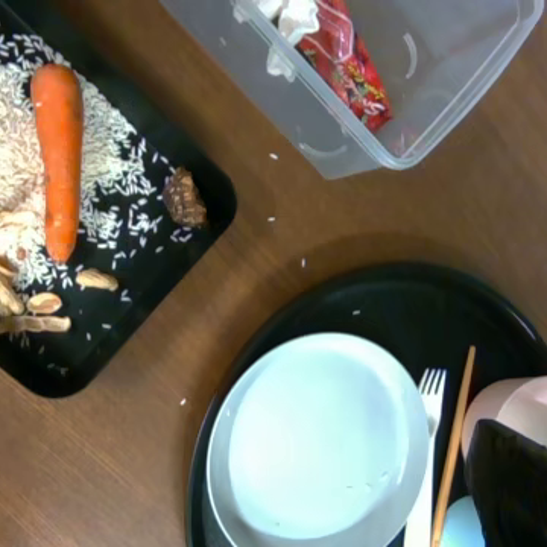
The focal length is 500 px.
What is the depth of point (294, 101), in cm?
34.6
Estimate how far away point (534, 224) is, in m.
0.470
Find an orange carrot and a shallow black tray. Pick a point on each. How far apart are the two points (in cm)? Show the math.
Orange carrot: pixel (55, 152), depth: about 31.7 cm
Shallow black tray: pixel (199, 198), depth: about 34.9 cm
Gap across the image: about 9.4 cm
Depth gap = 34.9 - 31.7 = 3.2 cm
Total distance = sqrt(gap across the image^2 + depth gap^2) = sqrt(9.4^2 + 3.2^2) = 9.9 cm
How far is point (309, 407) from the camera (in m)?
0.389
